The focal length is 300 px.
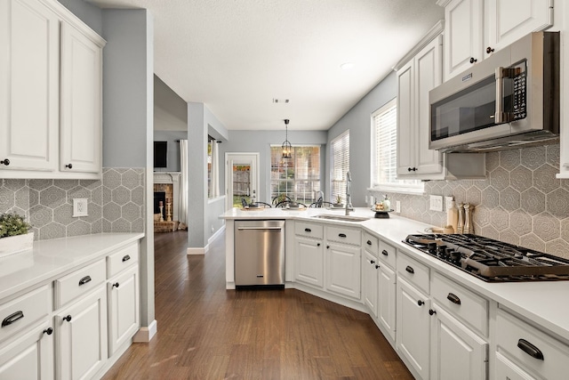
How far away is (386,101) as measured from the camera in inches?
152

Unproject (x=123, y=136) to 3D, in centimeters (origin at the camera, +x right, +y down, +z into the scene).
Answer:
(-131, -43, 245)

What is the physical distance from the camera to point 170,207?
841 cm

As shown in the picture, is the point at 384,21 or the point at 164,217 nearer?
the point at 384,21

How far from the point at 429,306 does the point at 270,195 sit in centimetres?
660

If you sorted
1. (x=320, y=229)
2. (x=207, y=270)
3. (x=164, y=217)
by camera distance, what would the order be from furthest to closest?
1. (x=164, y=217)
2. (x=207, y=270)
3. (x=320, y=229)

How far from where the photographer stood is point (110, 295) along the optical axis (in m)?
2.00

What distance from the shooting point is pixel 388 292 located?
2309 mm

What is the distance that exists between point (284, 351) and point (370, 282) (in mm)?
981

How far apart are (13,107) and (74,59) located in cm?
63

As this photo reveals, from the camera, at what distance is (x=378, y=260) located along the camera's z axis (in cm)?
254

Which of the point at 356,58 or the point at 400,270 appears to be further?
the point at 356,58

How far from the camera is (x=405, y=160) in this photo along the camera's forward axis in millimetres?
2600

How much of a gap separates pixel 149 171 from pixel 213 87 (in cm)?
238

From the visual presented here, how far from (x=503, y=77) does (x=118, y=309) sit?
262cm

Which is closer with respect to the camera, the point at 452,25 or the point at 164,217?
the point at 452,25

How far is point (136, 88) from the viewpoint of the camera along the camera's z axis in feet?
8.02

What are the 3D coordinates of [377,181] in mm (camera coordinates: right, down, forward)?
(1345, -116, 4375)

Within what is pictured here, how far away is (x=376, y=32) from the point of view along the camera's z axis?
278cm

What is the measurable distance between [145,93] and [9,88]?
93cm

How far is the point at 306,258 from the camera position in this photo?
3494mm

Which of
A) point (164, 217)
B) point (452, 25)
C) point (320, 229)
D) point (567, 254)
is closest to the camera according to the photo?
point (567, 254)

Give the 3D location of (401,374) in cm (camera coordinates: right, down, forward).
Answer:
(79, 124, 204)
